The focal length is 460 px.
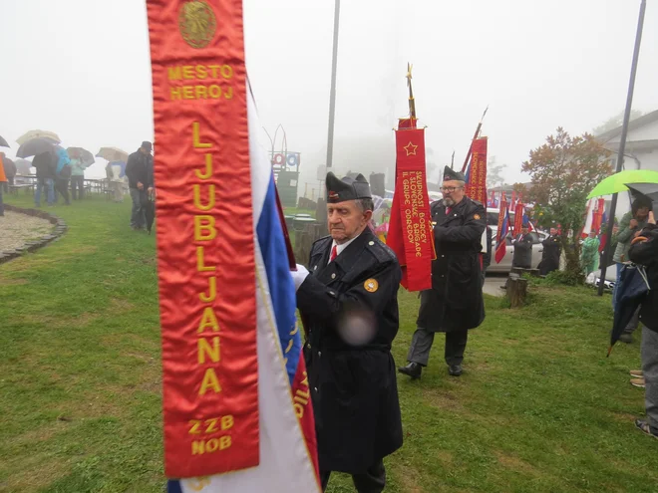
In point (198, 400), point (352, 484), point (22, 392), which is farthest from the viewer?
point (22, 392)

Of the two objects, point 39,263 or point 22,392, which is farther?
point 39,263

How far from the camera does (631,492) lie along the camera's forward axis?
9.82 ft

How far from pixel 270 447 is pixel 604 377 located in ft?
15.5

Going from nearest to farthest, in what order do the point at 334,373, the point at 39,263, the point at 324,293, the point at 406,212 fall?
1. the point at 324,293
2. the point at 334,373
3. the point at 406,212
4. the point at 39,263

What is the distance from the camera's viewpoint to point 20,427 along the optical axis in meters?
3.06

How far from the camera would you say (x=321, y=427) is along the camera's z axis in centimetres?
219

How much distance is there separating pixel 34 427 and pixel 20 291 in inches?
111

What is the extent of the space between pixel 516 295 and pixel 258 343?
7.31m

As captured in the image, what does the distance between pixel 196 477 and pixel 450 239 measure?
11.5ft

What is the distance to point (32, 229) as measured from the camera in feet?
32.8

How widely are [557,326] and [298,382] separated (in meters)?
6.34

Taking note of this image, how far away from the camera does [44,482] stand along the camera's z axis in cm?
260

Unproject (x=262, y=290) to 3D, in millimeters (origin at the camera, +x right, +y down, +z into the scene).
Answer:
(-206, 136, 1428)

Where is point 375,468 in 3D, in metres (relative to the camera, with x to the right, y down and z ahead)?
(0.24, 1.16, 2.39)

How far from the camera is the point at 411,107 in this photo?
14.1 ft

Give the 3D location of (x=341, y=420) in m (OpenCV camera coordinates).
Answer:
(0.06, 0.83, 2.18)

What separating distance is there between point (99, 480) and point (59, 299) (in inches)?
129

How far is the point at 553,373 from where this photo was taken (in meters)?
5.01

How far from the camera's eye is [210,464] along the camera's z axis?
4.39 ft

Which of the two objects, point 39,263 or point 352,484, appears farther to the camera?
point 39,263

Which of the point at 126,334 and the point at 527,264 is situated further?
the point at 527,264

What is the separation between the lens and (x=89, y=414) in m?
3.31
